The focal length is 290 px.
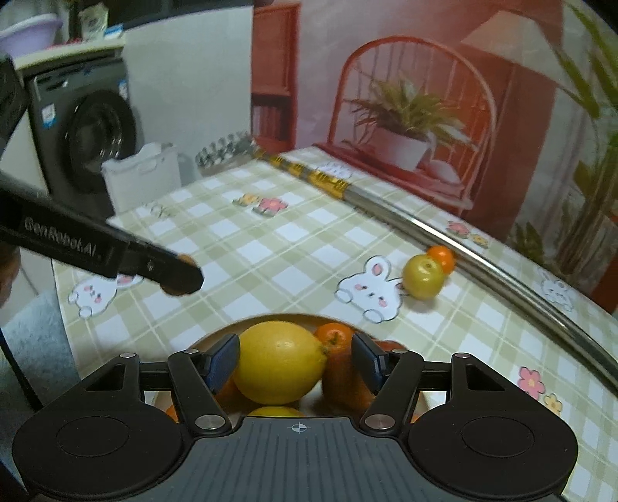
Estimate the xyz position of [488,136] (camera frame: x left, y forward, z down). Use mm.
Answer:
(-420, 479, -294)

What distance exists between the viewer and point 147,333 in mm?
248

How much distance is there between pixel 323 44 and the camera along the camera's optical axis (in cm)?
59.2

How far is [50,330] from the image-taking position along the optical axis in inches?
9.32

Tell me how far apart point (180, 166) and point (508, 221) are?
1465mm

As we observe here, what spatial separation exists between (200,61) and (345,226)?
1.254m

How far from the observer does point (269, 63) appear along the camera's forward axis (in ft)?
2.364

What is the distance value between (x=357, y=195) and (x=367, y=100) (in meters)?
0.382

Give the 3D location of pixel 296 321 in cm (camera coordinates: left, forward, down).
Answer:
(0.0, 24.1, 4.3)

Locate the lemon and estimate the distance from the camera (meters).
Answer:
(278, 361), 0.133 meters

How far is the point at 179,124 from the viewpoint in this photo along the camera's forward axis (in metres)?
1.246

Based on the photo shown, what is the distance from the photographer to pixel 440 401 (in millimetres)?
207

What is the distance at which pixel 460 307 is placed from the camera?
0.293 m

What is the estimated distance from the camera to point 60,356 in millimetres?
221

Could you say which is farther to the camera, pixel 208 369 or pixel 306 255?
pixel 306 255

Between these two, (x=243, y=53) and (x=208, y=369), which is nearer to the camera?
(x=208, y=369)

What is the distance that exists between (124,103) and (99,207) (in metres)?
0.548

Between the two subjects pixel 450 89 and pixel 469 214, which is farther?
pixel 469 214

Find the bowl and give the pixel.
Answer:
(216, 334)
